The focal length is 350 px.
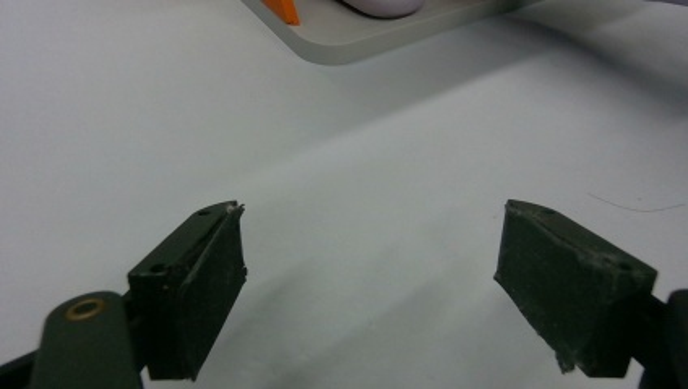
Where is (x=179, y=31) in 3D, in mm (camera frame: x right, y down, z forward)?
(-98, -98, 209)

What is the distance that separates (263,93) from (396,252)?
4.21 inches

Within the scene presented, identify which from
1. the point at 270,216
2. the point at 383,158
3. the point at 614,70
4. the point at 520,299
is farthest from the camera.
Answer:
the point at 614,70

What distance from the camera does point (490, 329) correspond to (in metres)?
0.115

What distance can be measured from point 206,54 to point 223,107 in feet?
0.159

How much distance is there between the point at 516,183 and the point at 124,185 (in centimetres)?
16.4

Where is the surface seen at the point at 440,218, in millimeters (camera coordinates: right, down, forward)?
(39, 9, 141)

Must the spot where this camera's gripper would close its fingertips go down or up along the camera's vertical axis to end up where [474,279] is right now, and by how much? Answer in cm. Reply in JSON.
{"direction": "down", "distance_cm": 2.3}

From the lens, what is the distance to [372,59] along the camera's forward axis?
206mm

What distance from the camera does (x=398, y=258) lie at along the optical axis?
129mm

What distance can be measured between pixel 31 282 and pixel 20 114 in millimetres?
91

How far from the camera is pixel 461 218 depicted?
0.142 m

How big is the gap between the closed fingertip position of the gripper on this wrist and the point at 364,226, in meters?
0.023

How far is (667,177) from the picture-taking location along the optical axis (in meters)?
0.164

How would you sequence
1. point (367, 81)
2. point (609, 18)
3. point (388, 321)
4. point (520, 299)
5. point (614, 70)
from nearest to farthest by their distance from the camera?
point (520, 299) < point (388, 321) < point (367, 81) < point (614, 70) < point (609, 18)

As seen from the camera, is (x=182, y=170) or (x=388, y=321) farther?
(x=182, y=170)

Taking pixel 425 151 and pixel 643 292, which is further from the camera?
pixel 425 151

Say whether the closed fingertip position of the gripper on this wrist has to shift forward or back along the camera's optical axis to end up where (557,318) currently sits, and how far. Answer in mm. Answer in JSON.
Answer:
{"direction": "back", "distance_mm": 40}

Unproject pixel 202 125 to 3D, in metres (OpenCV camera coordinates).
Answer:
(-0.066, -0.032, 0.162)

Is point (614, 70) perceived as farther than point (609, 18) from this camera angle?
No

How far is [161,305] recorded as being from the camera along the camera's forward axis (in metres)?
0.061

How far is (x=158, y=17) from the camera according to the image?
0.712 ft

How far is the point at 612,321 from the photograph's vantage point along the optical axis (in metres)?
0.063

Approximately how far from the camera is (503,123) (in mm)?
179

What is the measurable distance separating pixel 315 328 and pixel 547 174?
0.406ft

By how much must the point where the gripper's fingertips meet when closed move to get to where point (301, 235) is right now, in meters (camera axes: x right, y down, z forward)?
(-0.026, 0.008, 0.018)

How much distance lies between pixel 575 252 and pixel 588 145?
135 mm
